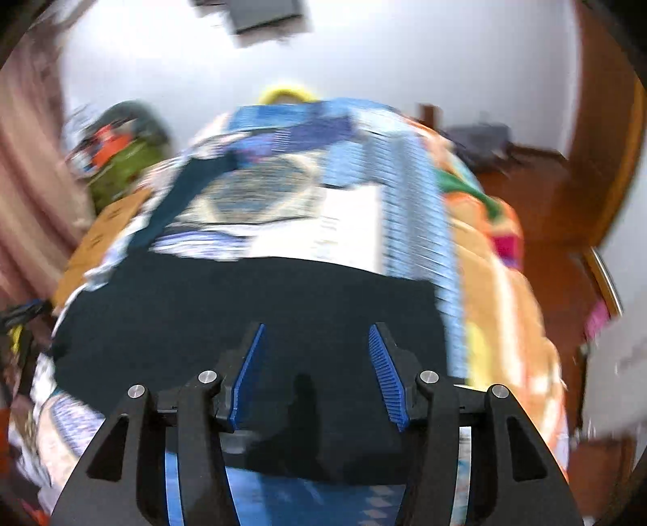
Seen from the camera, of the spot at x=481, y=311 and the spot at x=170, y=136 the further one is the spot at x=170, y=136.
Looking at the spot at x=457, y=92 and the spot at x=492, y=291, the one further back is the spot at x=457, y=92.
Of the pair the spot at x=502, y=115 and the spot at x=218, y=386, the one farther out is the spot at x=502, y=115.
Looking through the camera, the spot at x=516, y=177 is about 1094 mm away.
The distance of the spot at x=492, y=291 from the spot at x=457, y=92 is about 1508 mm.
